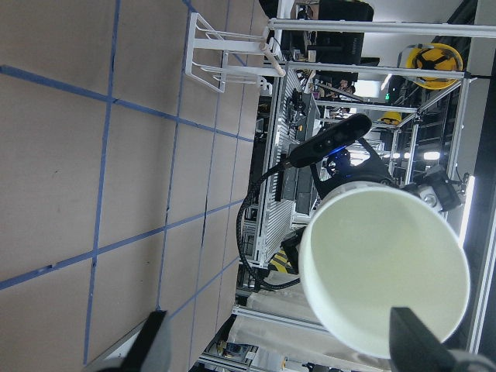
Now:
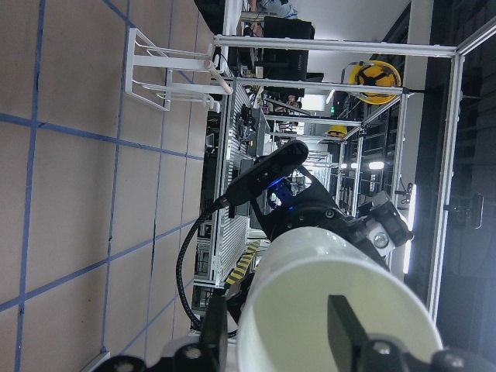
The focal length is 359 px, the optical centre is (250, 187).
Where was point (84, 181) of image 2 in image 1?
[148, 154]
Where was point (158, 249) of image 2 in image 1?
[209, 223]
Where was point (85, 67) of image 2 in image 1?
[152, 49]
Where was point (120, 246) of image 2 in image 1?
[176, 217]
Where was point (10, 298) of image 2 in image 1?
[86, 251]
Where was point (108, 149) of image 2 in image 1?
[169, 126]
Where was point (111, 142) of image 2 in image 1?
[171, 120]
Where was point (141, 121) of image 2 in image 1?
[198, 101]
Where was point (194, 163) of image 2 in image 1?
[244, 144]
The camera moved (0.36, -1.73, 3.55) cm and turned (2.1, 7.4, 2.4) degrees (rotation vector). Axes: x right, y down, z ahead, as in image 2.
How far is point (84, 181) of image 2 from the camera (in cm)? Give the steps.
In image 1: (148, 154)
Lens distortion: small
With the camera's turn undone = (148, 154) rotated by (-2.1, -7.4, -2.4) degrees = (95, 171)
Shift in x = 95 − 84 = 11 px
Pixels from centre = 95 − 250 = -155 px
Depth = (focal length × move right − pixels from centre × move ahead) / shift = (359 × 0.36 − (-155) × 3.55) / 11 = (129.24 − (-550.25)) / 11 = 679.49 / 11 = 61.8 cm
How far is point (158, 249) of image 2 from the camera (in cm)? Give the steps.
In image 1: (209, 223)
Lens distortion: small
With the camera's turn undone = (209, 223) rotated by (-2.1, -7.4, -2.4) degrees = (163, 240)
Shift in y = 240 − 249 = -9 px, too small to triangulate
Depth ≈ 101.1 cm
